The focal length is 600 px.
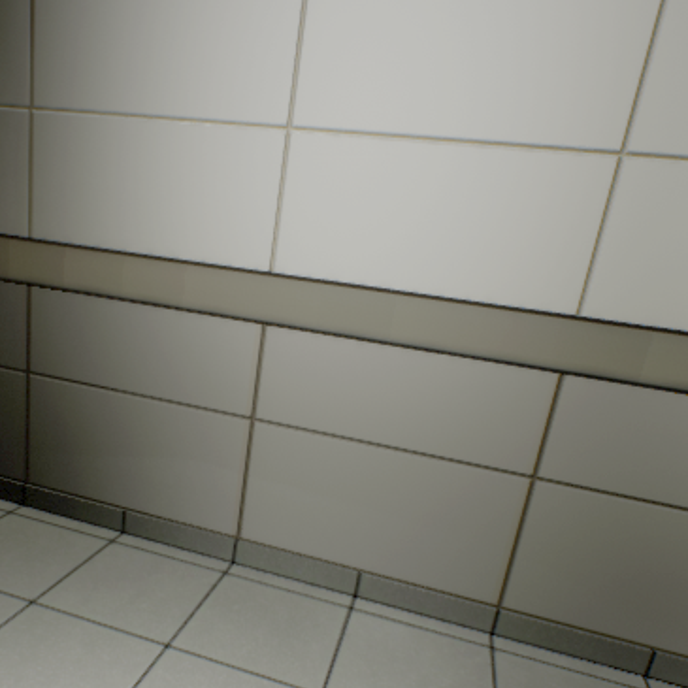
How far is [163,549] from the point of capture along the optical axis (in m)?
2.30

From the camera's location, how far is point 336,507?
221 cm

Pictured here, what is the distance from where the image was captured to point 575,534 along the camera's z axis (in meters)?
2.07

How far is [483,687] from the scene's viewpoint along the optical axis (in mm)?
1832

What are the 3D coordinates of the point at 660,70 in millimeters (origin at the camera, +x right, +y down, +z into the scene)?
(846, -724, 1917)

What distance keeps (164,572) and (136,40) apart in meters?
1.89

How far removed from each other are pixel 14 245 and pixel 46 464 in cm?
91

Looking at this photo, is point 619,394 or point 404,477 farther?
point 404,477

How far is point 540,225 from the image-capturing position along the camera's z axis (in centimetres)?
200

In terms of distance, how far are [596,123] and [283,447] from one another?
140 centimetres

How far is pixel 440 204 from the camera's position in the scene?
2046 mm

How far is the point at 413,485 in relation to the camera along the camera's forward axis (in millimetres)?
2147

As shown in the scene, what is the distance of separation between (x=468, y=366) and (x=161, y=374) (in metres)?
1.13

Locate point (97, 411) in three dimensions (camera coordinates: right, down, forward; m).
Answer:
(-1.01, 0.28, 2.34)

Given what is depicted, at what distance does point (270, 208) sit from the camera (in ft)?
7.02

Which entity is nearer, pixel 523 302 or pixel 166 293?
pixel 523 302

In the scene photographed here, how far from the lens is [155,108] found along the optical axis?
7.13 feet

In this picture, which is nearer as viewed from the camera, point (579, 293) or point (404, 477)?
point (579, 293)

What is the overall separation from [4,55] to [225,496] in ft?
6.02

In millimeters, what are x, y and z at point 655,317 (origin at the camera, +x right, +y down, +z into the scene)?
(911, -57, 1973)

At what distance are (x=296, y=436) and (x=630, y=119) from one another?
4.56ft
